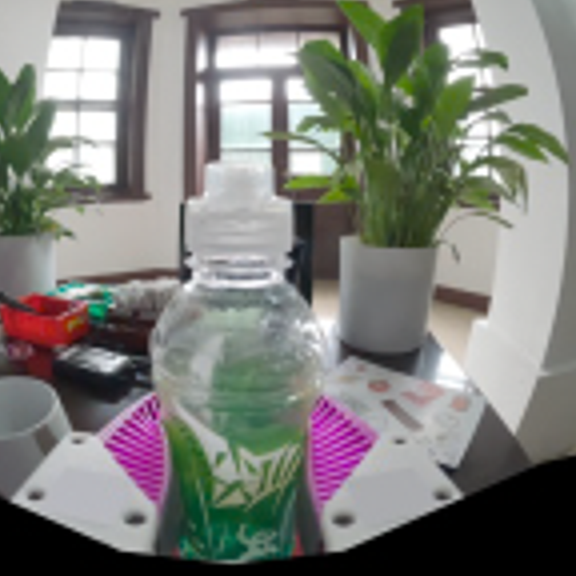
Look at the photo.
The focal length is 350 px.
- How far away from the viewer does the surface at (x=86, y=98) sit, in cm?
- 255.1 cm.
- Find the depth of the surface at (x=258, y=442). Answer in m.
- The surface at (x=258, y=442) sits about 0.090 m away.
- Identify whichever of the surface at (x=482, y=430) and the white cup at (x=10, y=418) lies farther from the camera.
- Looks like the surface at (x=482, y=430).
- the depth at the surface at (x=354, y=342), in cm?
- That's 53.8 cm.
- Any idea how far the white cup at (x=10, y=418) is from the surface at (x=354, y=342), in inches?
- Estimated: 18.4 in.
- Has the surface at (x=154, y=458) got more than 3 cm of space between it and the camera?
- yep
